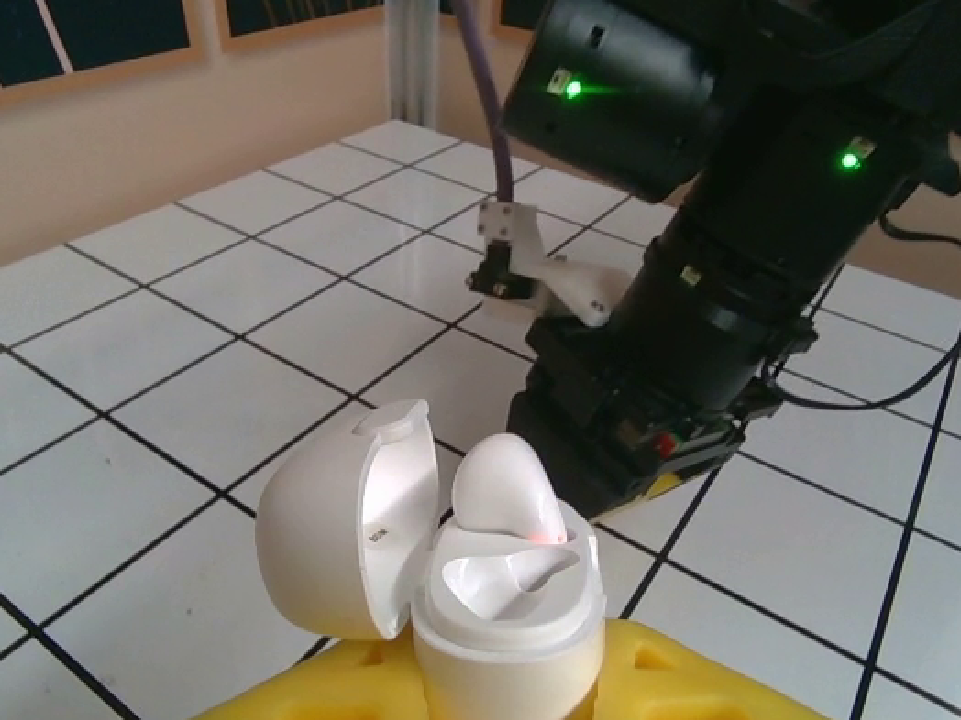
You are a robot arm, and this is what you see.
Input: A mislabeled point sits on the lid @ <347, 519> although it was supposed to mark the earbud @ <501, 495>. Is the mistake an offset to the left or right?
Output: Left
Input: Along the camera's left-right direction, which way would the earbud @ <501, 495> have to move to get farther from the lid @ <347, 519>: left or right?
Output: Right
